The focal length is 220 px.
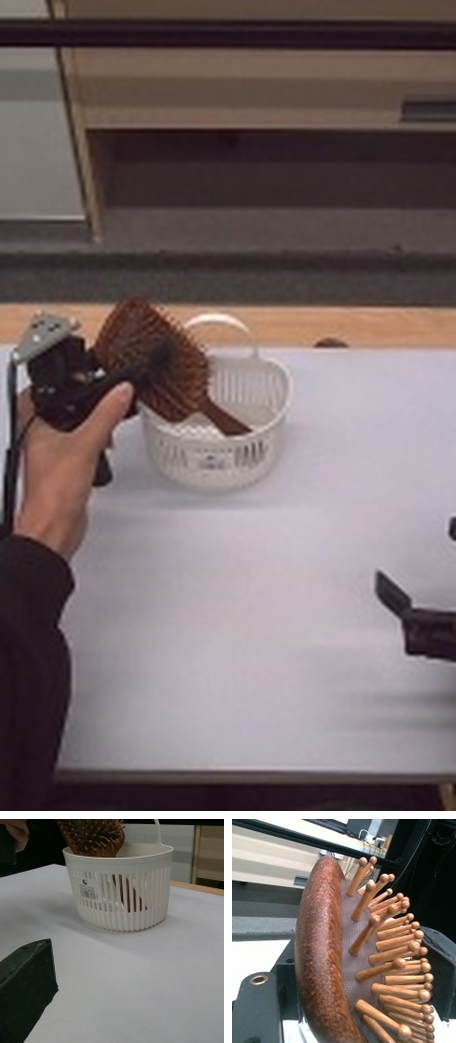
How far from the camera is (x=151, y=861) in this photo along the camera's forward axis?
259 millimetres

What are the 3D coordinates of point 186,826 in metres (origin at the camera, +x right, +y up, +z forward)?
(0.465, 0.647, 1.326)

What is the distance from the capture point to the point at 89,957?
26.6 cm

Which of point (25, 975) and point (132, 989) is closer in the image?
point (25, 975)

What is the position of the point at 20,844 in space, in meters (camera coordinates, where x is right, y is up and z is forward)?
(-0.123, 0.117, 0.318)

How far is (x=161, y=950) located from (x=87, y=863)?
0.138m

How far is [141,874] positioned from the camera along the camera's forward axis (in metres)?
0.266

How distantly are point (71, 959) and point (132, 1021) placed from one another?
11.5 cm

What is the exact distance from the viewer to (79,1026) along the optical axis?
0.184m

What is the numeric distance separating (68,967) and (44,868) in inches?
19.65

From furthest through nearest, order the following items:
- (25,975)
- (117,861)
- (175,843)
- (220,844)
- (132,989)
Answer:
(175,843), (220,844), (117,861), (132,989), (25,975)

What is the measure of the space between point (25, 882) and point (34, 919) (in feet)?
0.748

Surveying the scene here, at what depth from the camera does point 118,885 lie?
0.277 metres

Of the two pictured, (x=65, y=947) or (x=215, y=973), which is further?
(x=65, y=947)

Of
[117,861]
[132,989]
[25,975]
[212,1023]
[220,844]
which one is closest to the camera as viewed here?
[25,975]

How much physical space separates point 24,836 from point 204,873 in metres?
1.354

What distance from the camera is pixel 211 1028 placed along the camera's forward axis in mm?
167

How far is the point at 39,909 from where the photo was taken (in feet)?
1.338

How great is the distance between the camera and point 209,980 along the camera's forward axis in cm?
21.2

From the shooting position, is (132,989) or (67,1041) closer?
(67,1041)

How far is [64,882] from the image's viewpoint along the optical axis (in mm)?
535

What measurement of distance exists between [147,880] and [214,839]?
1.255 metres

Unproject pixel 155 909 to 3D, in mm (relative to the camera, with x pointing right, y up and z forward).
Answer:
(60, 30, 302)
